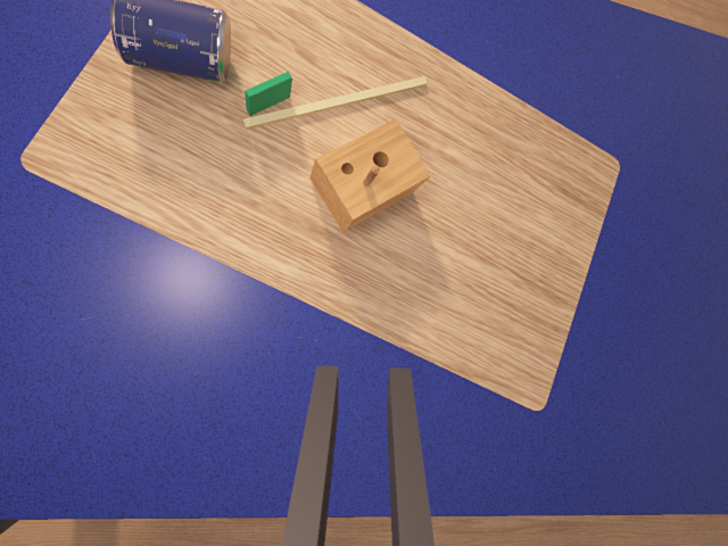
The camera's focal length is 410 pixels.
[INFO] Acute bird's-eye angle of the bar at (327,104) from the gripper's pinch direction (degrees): 23°
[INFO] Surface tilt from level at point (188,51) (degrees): 52°
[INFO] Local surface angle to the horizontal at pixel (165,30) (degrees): 27°
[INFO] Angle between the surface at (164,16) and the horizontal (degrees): 6°
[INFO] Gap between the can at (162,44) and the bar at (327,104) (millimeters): 46mm
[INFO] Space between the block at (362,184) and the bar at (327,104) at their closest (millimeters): 59mm
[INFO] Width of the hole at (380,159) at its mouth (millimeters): 20mm
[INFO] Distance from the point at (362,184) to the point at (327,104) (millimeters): 140mm
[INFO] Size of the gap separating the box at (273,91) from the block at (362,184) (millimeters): 102mm
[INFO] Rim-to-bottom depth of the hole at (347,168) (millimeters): 17mm
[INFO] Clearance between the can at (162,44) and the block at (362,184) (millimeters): 144mm
